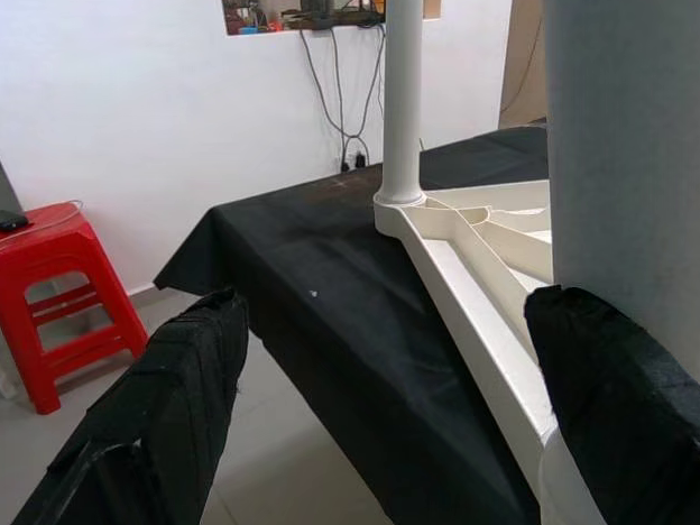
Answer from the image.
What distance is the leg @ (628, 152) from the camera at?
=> 7.7 centimetres.
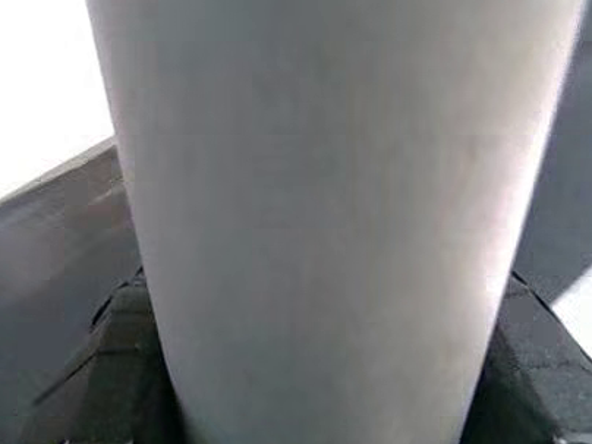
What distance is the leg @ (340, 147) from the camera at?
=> 4.4 centimetres.
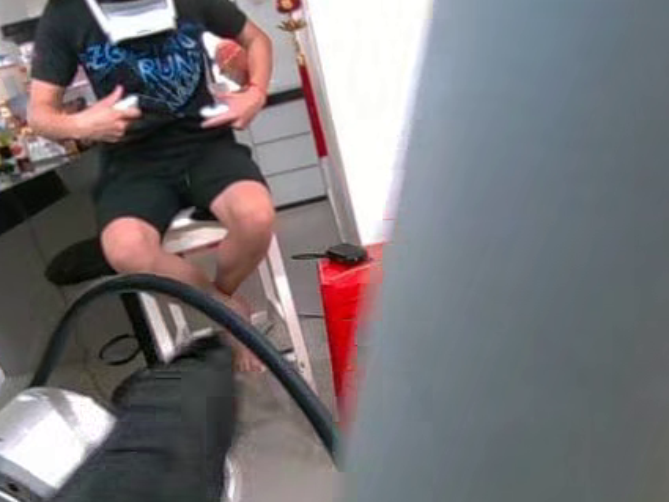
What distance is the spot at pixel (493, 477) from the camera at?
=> 7.3 centimetres.
